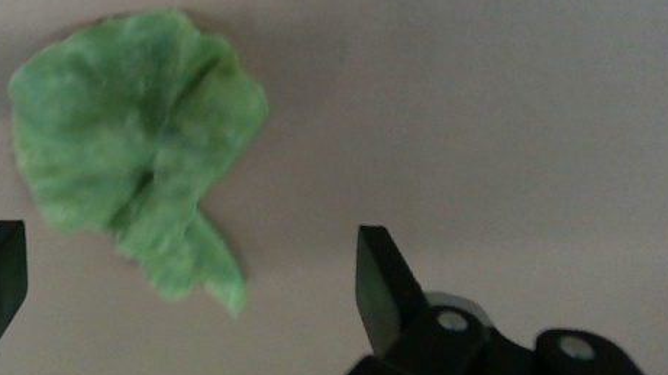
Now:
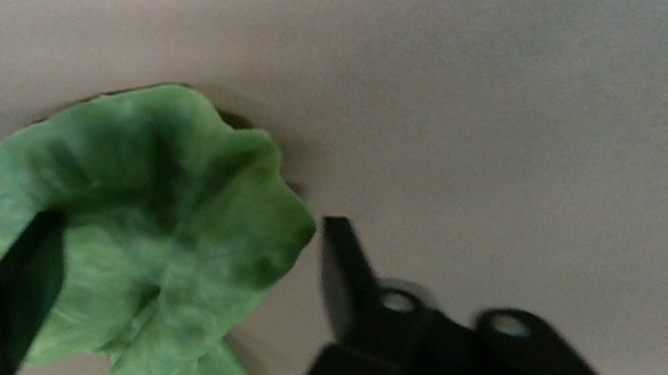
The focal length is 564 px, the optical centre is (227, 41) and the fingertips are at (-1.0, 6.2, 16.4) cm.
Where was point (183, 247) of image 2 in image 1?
[170, 134]
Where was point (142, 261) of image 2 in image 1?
[139, 151]
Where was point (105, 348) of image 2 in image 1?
[112, 224]
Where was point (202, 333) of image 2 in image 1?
[189, 193]
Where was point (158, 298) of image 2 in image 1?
[152, 179]
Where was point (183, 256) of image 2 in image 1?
[170, 141]
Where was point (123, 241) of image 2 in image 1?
[124, 135]
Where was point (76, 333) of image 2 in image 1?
[90, 205]
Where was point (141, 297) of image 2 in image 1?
[138, 180]
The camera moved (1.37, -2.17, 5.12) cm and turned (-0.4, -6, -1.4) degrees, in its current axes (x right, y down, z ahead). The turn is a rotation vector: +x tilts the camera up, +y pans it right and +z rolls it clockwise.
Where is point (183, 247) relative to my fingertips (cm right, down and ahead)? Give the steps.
Match in image 1: (170, 134)
Lens distortion: small
Corrected for the turn = (170, 134) rotated by (0.4, 6, 1.4) degrees = (227, 129)
Disparity in y = 129 - 247 = -118 px
Pixels from centre = 129 - 41 = 88 px
Depth = (focal length × move down - pixels from centre × move ahead) / disparity = (564 × (-2.17) - 88 × 5.12) / (-118) = (-1223.88 - 450.56) / (-118) = -1674.44 / (-118) = 14.2 cm
Right of the camera = (x - centre x) × depth / focal length = (183 - 227) × 14.2 / 564 = -1.1 cm
Down from the camera = (y - centre y) × depth / focal length = (247 - 41) × 14.2 / 564 = 5.2 cm
Offset = (right, down, depth) - fingertips = (-1.1, 5.2, 14.2) - (-1.0, 6.2, 16.4) = (-0.1, -1.0, -2.2) cm
Between the fingers? maybe
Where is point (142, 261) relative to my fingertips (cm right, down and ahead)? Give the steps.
Match in image 1: (139, 151)
Lens distortion: small
Corrected for the turn = (139, 151) rotated by (0.4, 6, 1.4) degrees = (196, 144)
Disparity in y = 144 - 261 = -117 px
Pixels from centre = 144 - 41 = 103 px
Depth = (focal length × move down - pixels from centre × move ahead) / disparity = (564 × (-2.17) - 103 × 5.12) / (-117) = (-1223.88 - 527.36) / (-117) = -1751.24 / (-117) = 15.0 cm
Right of the camera = (x - centre x) × depth / focal length = (142 - 227) × 15.0 / 564 = -2.3 cm
Down from the camera = (y - centre y) × depth / focal length = (261 - 41) × 15.0 / 564 = 5.9 cm
Offset = (right, down, depth) - fingertips = (-2.3, 5.9, 15.0) - (-1.0, 6.2, 16.4) = (-1.3, -0.3, -1.4) cm
Between the fingers? yes
